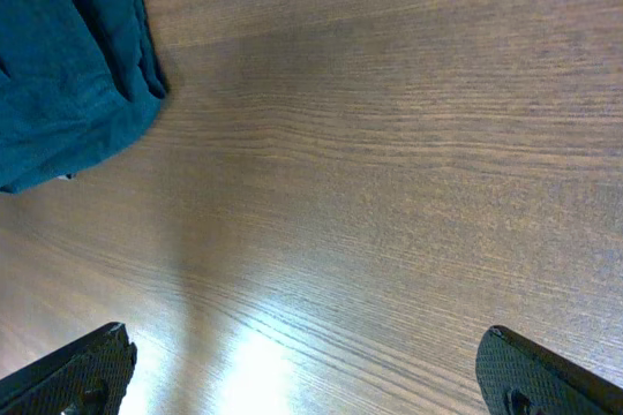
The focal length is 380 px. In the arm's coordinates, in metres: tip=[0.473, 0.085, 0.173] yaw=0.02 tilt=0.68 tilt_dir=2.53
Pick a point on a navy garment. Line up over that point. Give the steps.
Navy garment: pixel (43, 93)
Going straight down, the gripper lands at: (456, 248)
Offset right in the picture ≈ -0.409 m
Offset up in the picture ≈ 0.140 m
Picture right, in the arm's axes = (cos(yaw), sin(yaw)) = (cos(0.02), sin(0.02)) = (1.000, 0.020)
Picture up, in the arm's axes = (-sin(yaw), cos(yaw)) = (-0.020, 1.000)
Move = offset right × picture right + offset up × picture up = -0.409 × (1.000, 0.020) + 0.140 × (-0.020, 1.000) = (-0.412, 0.132) m
Goal = tip + move = (0.473, 0.085) + (-0.412, 0.132) = (0.061, 0.217) m
Distance to move = √((-0.412)² + 0.132²) = 0.433 m
Already lined up (within 0.02 m)? 0.433 ≥ 0.02, so no
